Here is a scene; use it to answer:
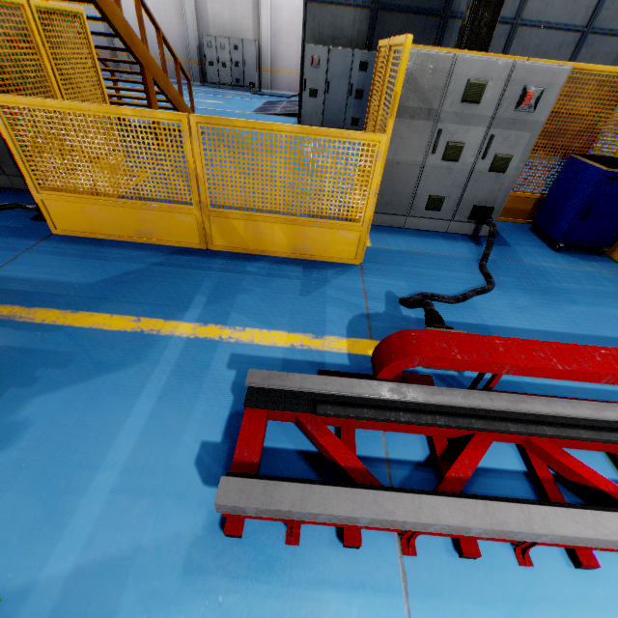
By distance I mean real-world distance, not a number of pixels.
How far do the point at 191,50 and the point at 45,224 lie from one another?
18.3 m

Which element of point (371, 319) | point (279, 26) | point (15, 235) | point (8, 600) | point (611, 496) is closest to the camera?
point (8, 600)

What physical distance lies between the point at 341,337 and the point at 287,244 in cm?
157

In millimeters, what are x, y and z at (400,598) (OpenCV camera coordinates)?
(463, 1467, 1567)

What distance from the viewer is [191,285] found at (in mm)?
3398

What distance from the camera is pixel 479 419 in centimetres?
205

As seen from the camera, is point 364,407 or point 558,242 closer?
point 364,407

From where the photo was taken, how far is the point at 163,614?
1.45 metres

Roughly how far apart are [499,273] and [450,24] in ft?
29.6

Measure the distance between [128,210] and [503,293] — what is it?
4.69 meters

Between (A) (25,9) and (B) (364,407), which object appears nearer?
(B) (364,407)

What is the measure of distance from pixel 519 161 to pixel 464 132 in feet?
3.04

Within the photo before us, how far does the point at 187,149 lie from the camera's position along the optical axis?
128 inches

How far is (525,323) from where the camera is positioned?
3.38m

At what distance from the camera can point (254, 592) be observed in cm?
154

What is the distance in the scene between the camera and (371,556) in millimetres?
1688

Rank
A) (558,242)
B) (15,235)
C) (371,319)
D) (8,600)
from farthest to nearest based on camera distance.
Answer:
1. (558,242)
2. (15,235)
3. (371,319)
4. (8,600)

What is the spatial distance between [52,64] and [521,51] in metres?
11.7

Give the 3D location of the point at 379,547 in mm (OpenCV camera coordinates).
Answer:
(395, 1331, 1721)

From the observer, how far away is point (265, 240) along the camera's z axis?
12.8 ft

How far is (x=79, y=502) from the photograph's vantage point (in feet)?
5.80

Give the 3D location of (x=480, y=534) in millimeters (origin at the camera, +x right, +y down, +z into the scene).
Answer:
(862, 1134, 1555)

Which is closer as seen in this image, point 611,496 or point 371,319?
point 611,496
